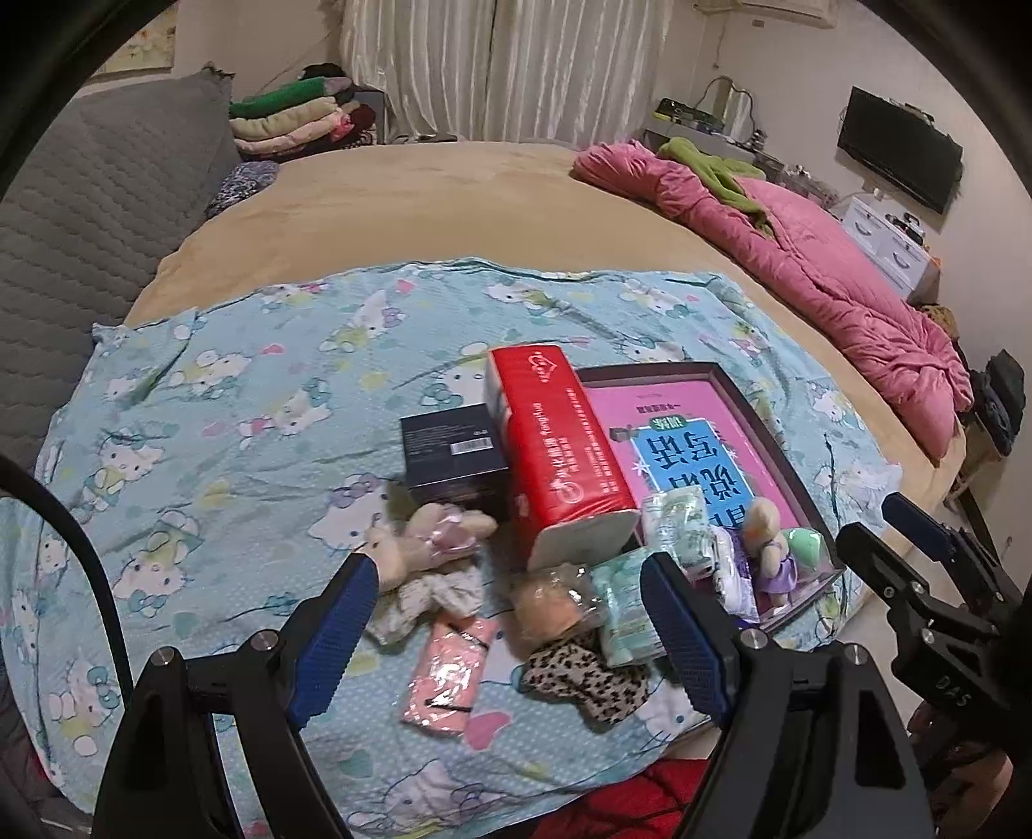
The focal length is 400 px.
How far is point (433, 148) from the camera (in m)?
1.18
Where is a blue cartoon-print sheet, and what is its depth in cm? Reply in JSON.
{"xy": [213, 414], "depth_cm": 35.8}
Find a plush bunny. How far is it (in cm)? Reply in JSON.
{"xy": [426, 536], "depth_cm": 25.5}
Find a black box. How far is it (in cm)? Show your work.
Location: (452, 459)
Edges: (404, 467), (506, 459)
Span in the image = √((506 − 404)² + (467 − 459)²) = 102 px
Actual span ≈ 7.6 cm
Distance from the camera = focal length × actual span ÷ span in the image = 400 × 7.6 ÷ 102 = 29.8 cm
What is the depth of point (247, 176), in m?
0.88
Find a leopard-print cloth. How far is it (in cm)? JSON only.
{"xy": [587, 678], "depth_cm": 23.6}
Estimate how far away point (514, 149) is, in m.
1.26
